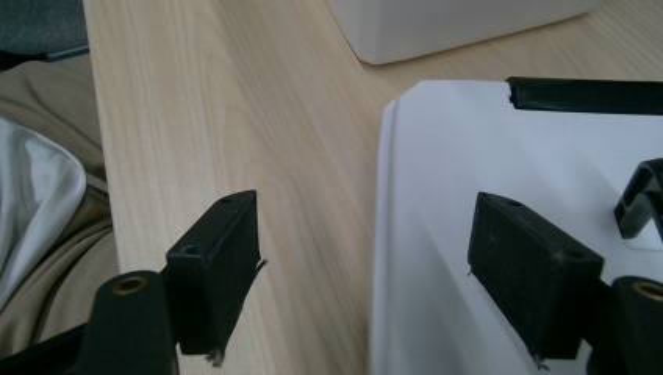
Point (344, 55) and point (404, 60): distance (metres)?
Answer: Around 0.03 metres
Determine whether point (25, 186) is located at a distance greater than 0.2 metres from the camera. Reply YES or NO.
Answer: YES
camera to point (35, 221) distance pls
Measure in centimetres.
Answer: Around 24 centimetres
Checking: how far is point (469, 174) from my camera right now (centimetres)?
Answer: Around 13 centimetres
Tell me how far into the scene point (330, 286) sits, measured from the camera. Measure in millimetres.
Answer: Around 145 millimetres
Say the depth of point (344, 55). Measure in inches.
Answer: Around 8 inches
